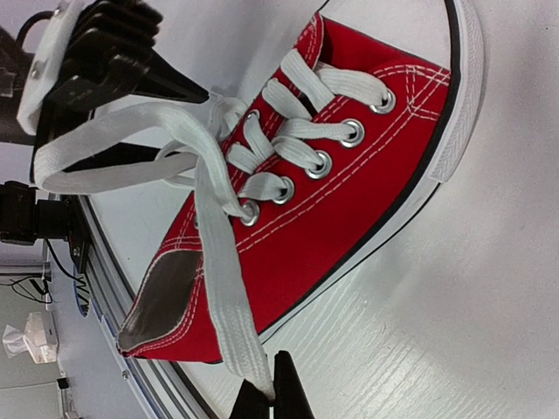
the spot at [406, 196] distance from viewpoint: 10.2 cm
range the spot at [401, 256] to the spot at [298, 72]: 9.1 cm
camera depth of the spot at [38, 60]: 7.5 cm
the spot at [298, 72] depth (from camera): 11.0 cm
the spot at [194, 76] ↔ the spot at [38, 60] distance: 18.0 cm
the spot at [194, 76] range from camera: 24.2 cm
